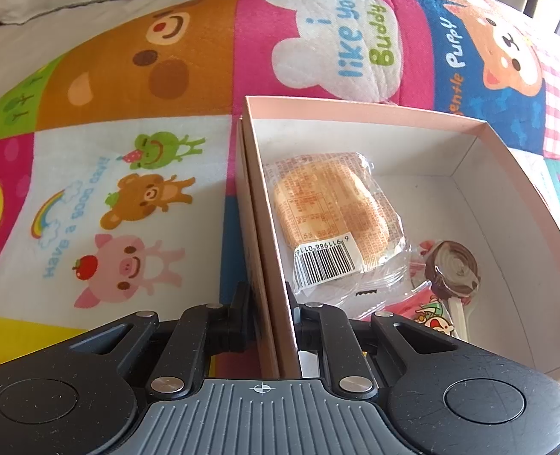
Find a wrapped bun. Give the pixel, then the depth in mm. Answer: 328,211, 169 millimetres
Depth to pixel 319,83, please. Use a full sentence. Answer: The z-distance from the camera to pixel 319,83 is 266 millimetres.
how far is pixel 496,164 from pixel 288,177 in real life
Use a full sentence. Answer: Pixel 288,177 and pixel 496,164 sit about 155 millimetres from each other.
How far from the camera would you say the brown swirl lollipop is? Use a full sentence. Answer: The brown swirl lollipop sits 186 millimetres from the camera.
